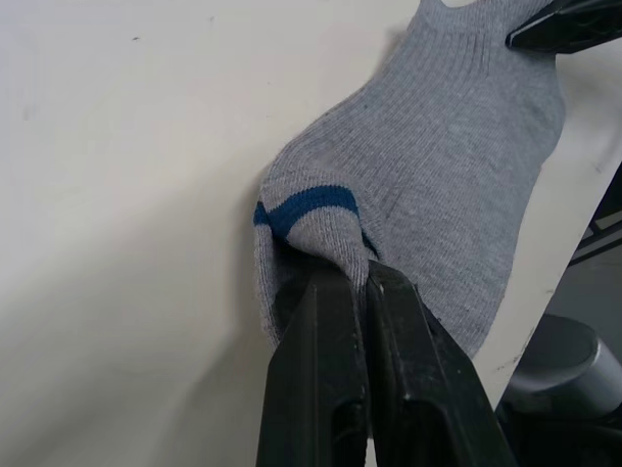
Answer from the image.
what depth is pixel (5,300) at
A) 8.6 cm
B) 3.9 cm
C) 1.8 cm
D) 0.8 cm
A
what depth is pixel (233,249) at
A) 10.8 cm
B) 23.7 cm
A
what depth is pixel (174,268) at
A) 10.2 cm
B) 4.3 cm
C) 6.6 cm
A
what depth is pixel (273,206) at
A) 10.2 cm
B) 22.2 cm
A
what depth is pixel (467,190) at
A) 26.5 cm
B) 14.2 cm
B
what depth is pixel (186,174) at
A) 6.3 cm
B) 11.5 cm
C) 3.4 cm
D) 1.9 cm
B
